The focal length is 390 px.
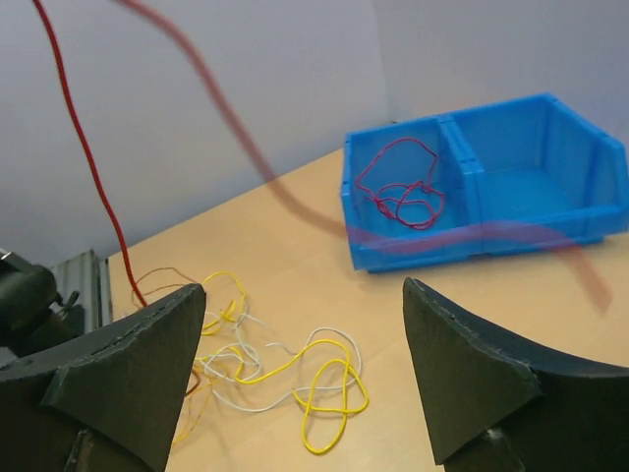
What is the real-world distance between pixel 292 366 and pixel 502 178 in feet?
1.408

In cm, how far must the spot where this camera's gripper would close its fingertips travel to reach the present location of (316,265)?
39.6

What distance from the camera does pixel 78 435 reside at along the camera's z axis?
0.070 metres

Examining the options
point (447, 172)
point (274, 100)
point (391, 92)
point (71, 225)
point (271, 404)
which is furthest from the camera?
point (391, 92)

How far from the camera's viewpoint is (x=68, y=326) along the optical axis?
0.513 meters

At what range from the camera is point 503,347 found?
0.268 ft

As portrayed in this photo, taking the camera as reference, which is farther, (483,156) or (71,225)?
(71,225)

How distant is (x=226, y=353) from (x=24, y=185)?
19.99 inches

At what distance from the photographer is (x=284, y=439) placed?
349mm

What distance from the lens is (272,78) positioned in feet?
2.597

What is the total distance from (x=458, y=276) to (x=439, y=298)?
0.365m

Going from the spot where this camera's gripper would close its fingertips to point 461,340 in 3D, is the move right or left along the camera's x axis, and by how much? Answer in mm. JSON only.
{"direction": "right", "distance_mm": 39}

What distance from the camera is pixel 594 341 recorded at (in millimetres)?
349

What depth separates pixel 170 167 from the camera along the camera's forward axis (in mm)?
766

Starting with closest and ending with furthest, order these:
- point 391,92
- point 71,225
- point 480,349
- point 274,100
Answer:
point 480,349
point 71,225
point 274,100
point 391,92

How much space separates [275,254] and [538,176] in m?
0.410

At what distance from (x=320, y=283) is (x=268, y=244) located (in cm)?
14.6

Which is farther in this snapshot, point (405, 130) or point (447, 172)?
point (405, 130)

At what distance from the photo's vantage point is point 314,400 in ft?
1.225

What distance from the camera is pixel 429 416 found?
0.117 m

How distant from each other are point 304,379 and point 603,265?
345 millimetres

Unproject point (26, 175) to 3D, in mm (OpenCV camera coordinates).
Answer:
(-500, -109, 660)

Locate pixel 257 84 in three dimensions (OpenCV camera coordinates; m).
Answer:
(-0.118, -0.313, 0.783)

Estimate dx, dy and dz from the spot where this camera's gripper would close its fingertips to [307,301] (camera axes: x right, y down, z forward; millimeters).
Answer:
(-7, 59, 341)

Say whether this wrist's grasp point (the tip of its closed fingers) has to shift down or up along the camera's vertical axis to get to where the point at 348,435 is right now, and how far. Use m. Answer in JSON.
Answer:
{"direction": "down", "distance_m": 0.152}

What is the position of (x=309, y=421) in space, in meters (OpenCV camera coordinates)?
(-0.007, 0.168, 0.357)

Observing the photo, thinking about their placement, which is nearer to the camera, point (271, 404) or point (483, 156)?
point (271, 404)
